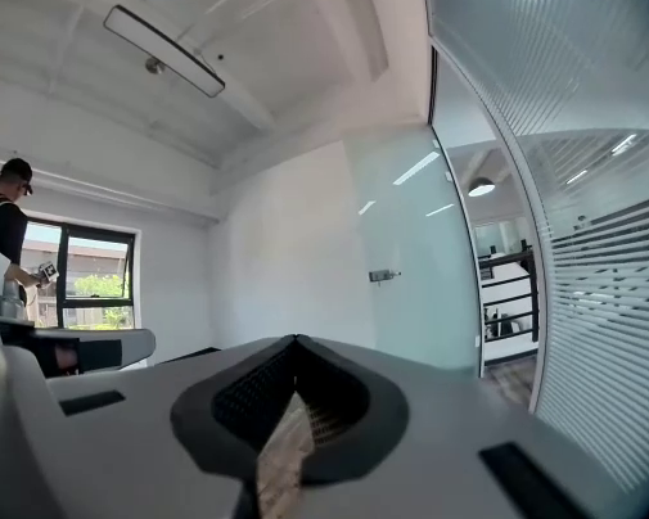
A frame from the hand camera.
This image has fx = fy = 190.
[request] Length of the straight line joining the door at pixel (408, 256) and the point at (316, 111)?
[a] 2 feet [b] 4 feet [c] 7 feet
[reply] [c] 7 feet
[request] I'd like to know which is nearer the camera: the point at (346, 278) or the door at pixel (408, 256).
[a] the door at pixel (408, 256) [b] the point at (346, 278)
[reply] [a] the door at pixel (408, 256)
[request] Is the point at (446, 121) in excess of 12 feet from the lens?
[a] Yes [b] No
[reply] [b] No
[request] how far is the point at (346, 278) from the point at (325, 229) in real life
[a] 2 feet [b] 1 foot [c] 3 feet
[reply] [a] 2 feet
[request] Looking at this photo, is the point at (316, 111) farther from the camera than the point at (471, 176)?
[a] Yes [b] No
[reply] [a] Yes
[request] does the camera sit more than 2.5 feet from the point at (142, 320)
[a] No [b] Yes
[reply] [b] Yes
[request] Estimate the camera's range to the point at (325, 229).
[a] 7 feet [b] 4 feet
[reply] [a] 7 feet
